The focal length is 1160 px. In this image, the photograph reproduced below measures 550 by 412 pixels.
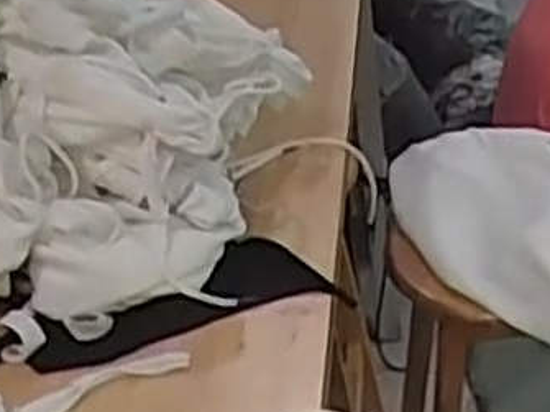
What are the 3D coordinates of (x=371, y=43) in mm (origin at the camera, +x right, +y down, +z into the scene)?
(171, -286, 2048)

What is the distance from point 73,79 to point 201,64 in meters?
0.152

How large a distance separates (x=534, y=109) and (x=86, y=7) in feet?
3.792

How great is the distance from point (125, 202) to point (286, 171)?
207mm

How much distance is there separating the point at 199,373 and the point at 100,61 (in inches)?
10.92

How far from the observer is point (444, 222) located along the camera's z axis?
1.133 meters

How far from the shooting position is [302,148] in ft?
3.643

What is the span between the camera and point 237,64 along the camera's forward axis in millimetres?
1069

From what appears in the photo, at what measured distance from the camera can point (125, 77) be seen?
950 millimetres

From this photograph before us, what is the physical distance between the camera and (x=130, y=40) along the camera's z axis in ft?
3.296

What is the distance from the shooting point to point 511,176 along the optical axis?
1180mm

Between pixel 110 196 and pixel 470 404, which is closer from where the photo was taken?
pixel 110 196

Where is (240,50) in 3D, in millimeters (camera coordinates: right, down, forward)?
(-32, -143, 1069)

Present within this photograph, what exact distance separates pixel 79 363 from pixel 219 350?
0.355 ft

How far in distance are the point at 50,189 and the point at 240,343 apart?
19.9 centimetres

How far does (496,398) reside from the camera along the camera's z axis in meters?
1.814

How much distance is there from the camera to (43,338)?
2.889 ft

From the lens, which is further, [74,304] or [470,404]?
[470,404]

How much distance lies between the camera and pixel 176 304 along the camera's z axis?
902 mm

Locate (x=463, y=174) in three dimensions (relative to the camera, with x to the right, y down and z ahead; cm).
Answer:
(19.8, -3.3, 121.0)
